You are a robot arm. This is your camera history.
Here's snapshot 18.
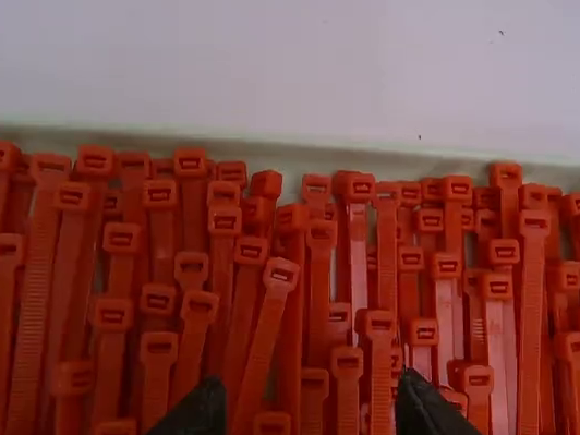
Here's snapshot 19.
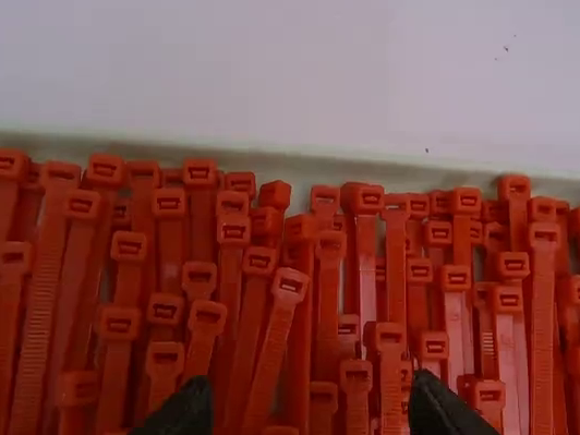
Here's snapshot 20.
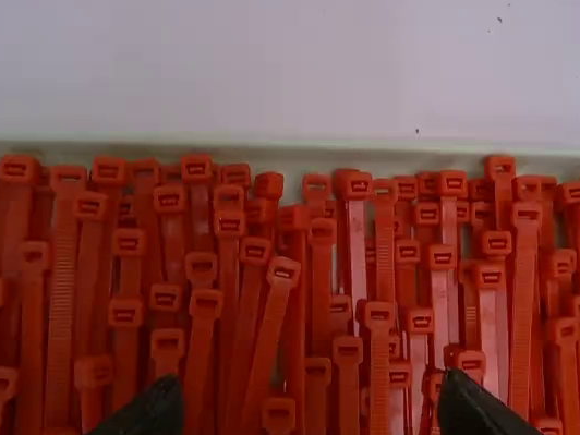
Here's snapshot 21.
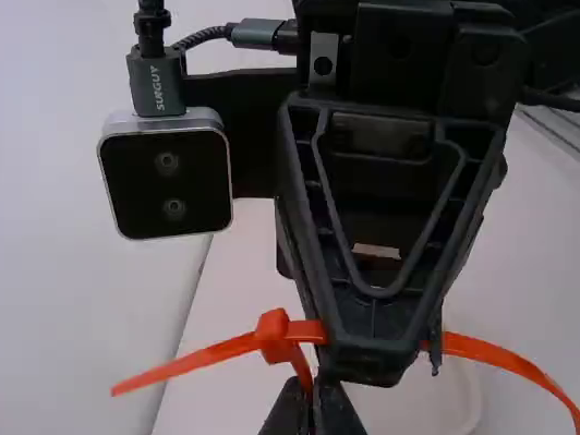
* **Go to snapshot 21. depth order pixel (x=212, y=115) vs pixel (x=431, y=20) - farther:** Pixel (x=212, y=115).
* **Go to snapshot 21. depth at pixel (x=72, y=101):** 66.8 cm.
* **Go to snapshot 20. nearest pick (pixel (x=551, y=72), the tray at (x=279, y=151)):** The tray at (x=279, y=151).
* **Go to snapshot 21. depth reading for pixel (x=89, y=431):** 47.4 cm.
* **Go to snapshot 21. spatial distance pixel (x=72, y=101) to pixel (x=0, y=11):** 13.3 cm.
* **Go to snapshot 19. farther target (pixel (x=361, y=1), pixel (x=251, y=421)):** Pixel (x=361, y=1).
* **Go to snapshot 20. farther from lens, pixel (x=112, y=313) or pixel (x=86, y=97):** Pixel (x=86, y=97).
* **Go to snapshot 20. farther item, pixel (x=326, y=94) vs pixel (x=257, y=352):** Pixel (x=326, y=94).
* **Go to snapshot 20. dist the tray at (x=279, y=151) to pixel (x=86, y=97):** 6.7 cm.
